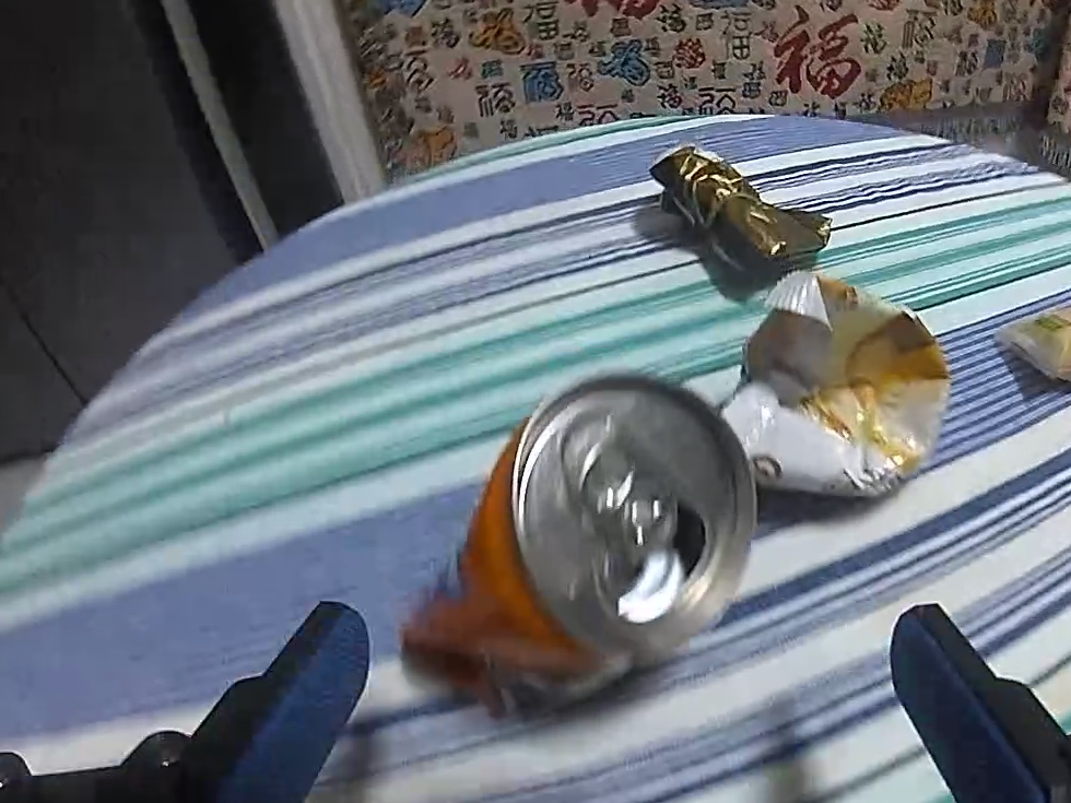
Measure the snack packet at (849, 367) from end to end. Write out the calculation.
Physical span ≈ 5.1 cm
Endpoints: (805, 491), (875, 299)
Span in pixels = √((875 − 805)² + (491 − 299)²) = 204 px
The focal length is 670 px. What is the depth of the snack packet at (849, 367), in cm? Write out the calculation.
Distance = focal length × physical span / span in pixels = 670 × 5.1 / 204 = 16.7 cm
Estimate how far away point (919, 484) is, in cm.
17.9
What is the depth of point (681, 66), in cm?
69.1
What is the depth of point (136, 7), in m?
0.45
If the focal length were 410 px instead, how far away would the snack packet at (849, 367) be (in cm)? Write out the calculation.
Distance = focal length × physical span / span in pixels = 410 × 5.1 / 204 = 10.2 cm
